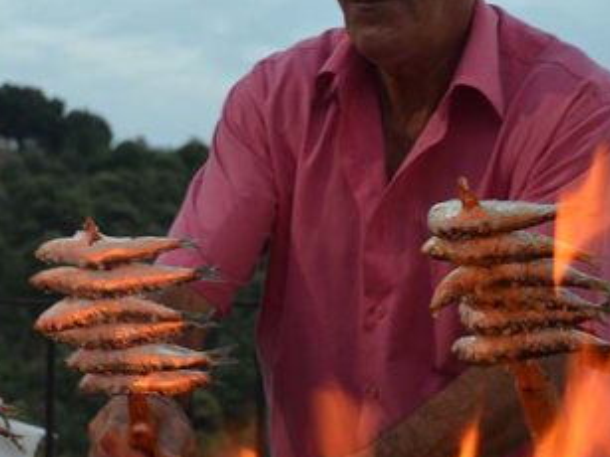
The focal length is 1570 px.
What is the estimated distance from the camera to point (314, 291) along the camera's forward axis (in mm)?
3668

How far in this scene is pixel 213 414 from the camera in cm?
1776

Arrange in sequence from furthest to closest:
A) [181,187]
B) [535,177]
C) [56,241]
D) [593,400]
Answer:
[181,187] > [535,177] > [593,400] > [56,241]

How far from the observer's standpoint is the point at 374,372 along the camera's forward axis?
11.7 feet

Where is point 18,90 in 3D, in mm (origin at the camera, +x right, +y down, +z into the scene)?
(-5034, -2436, 27909)

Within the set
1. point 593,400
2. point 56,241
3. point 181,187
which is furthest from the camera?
point 181,187

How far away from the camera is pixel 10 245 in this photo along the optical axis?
66.1 ft

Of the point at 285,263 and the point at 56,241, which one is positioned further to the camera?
the point at 285,263

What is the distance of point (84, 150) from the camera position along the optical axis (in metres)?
25.6

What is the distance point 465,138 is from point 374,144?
0.78ft

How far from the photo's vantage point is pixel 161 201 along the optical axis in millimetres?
21881

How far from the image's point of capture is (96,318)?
2.07 meters

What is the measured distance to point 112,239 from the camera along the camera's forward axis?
2087 millimetres

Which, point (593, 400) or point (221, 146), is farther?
point (221, 146)

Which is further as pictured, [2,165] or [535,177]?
[2,165]

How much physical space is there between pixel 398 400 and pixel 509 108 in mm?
705

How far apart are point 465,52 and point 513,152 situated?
0.91 feet

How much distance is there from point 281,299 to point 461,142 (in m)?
0.60

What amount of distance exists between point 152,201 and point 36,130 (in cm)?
619

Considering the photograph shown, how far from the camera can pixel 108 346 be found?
2072mm

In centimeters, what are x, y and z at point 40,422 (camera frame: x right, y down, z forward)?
(-296, 217, 1781)

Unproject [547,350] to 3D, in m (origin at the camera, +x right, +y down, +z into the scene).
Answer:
(0.29, 0.15, 1.88)

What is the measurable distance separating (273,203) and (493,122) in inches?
22.9
